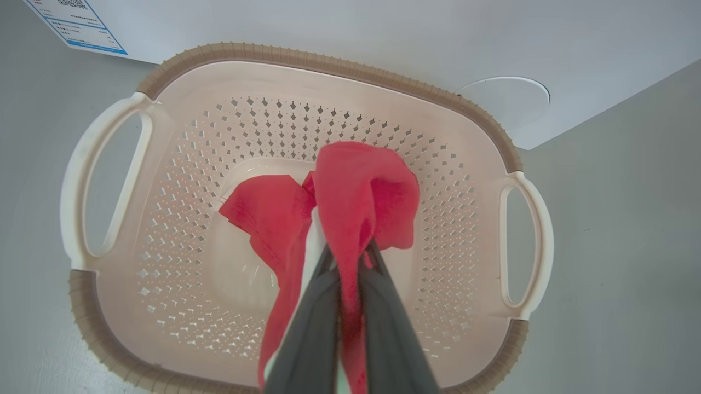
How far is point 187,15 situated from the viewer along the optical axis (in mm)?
239

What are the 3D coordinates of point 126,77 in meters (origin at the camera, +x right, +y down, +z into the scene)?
(-0.275, -0.165, 0.309)

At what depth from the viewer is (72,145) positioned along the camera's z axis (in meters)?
0.283

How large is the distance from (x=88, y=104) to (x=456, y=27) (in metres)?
0.408

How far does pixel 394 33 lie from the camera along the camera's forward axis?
24.5 cm

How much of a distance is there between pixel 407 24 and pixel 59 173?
395 millimetres

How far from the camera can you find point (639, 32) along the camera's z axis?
0.205 metres

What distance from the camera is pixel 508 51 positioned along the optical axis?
24.6 cm

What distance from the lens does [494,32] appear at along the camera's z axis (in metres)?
0.231

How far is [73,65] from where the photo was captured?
0.296m

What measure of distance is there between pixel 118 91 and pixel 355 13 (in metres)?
0.295

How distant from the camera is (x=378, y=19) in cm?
23.3

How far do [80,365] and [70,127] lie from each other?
0.256 m

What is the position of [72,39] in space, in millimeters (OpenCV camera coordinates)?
(-330, -205, 287)

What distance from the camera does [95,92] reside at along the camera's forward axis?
11.73 inches

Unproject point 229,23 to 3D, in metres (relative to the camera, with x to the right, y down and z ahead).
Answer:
(-0.113, -0.175, 0.238)
